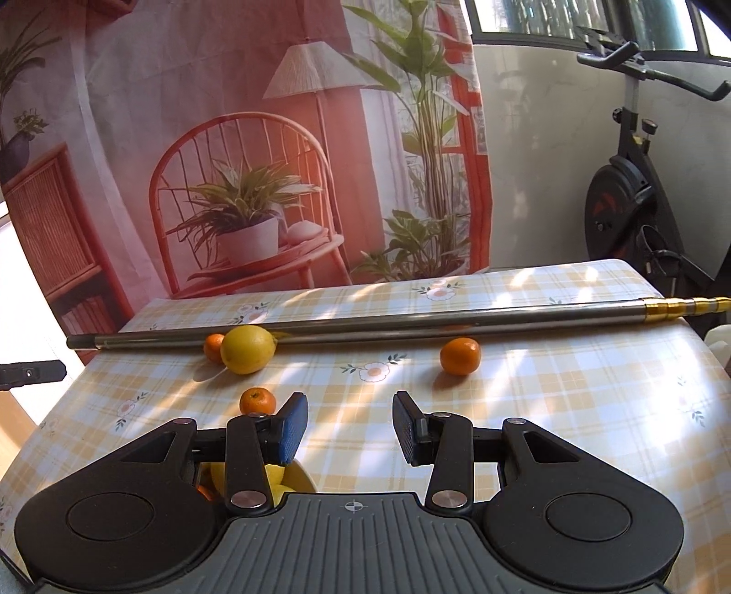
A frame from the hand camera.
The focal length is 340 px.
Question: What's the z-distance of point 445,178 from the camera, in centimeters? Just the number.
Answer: 84.0

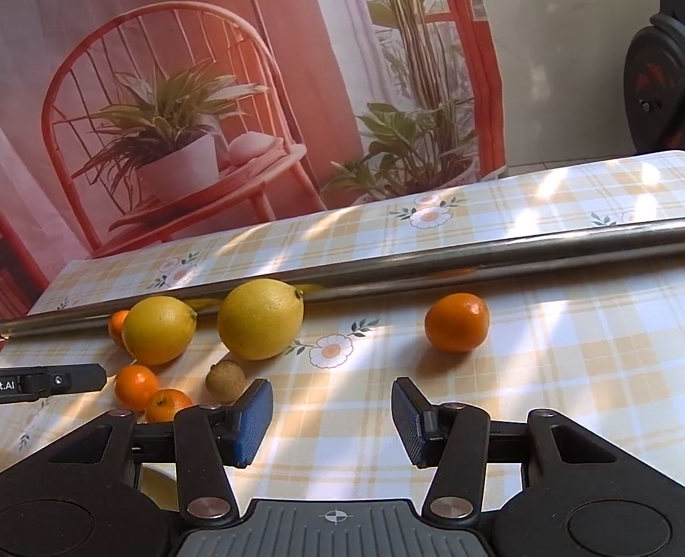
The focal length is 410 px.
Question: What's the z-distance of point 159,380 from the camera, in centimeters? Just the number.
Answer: 30.5

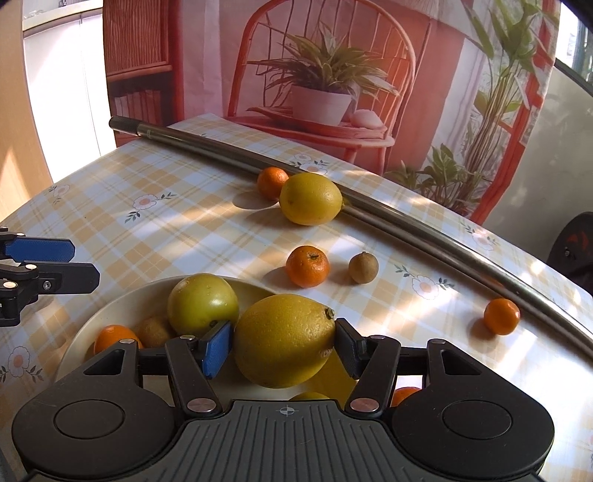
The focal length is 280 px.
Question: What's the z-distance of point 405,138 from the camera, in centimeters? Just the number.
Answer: 62.6

